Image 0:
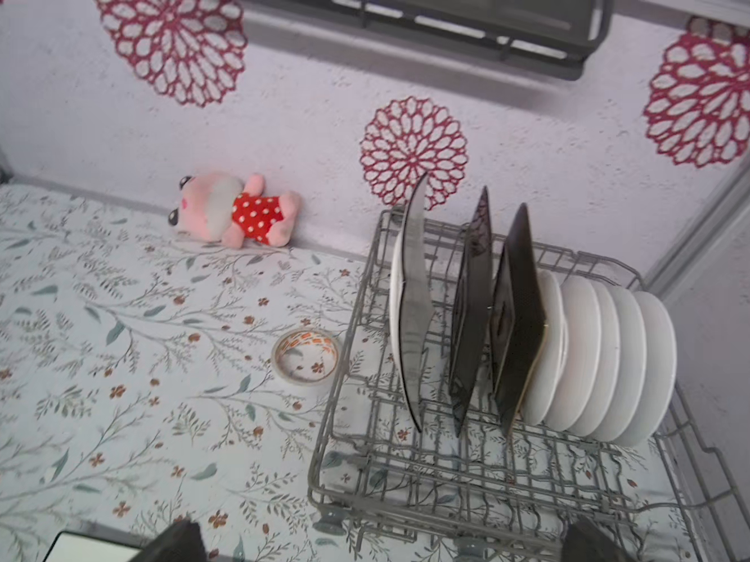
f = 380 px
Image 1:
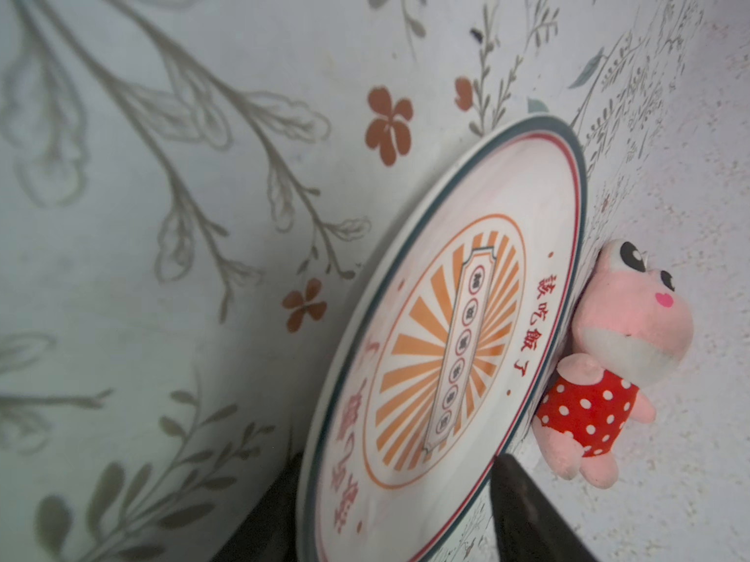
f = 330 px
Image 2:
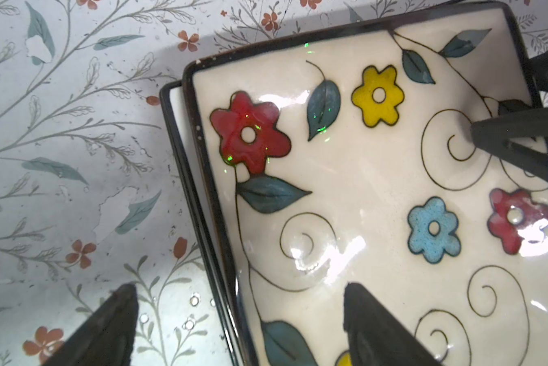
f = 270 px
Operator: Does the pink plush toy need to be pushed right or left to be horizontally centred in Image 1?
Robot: left
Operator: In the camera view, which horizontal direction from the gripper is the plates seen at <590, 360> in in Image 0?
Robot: right
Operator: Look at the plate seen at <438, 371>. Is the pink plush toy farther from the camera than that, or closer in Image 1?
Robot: farther
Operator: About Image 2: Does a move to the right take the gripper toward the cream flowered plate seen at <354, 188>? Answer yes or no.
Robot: yes
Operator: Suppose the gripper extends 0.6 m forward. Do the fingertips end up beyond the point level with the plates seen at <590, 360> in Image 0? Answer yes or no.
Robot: yes
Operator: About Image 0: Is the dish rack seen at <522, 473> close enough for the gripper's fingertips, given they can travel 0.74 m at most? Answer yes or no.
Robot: yes
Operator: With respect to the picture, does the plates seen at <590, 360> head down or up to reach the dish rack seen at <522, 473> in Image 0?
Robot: down
